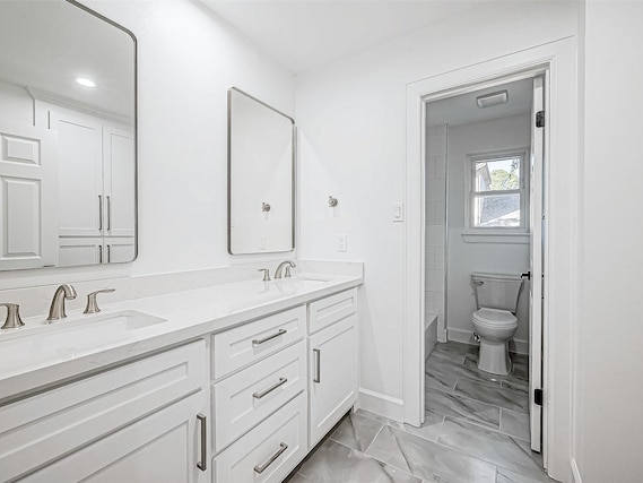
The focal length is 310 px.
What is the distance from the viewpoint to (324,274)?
2.27 metres

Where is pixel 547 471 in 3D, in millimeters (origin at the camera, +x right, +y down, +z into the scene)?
(1109, 1128, 1571)

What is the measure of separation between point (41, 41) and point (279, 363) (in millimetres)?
1540

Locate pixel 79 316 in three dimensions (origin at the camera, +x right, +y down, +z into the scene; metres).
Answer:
(-0.88, 0.27, 1.13)

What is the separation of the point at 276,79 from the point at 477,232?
2519mm

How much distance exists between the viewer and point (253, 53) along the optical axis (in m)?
2.04

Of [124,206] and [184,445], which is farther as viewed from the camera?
[124,206]

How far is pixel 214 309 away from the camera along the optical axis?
1.22m

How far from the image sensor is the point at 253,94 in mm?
2051

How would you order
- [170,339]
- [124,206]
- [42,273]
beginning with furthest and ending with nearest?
1. [124,206]
2. [42,273]
3. [170,339]

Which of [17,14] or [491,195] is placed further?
[491,195]

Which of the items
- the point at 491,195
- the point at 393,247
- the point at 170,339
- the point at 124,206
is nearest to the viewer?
the point at 170,339

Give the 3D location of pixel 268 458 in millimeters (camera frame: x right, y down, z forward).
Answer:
(-225, 910, 1315)

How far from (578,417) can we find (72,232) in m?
2.27

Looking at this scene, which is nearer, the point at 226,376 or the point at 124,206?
the point at 226,376

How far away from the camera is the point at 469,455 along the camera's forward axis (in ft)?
5.53

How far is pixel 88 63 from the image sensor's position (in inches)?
49.1

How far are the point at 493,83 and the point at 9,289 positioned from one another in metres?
2.37

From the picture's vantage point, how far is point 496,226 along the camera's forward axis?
10.8 ft

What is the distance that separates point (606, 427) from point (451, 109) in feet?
8.77

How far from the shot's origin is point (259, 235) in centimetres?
207

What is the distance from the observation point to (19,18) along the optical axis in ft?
3.53

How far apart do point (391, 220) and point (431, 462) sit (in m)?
1.34
